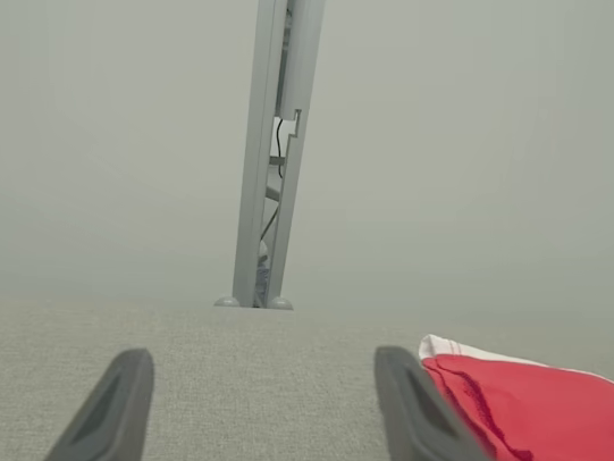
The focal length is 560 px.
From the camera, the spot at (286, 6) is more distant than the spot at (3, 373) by 40 centimetres.
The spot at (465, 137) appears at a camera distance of 78 centimetres.
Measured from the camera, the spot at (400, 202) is 80 centimetres away.
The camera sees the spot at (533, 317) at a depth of 86 centimetres.
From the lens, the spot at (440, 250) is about 82 centimetres away.
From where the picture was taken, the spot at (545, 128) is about 79 centimetres away.
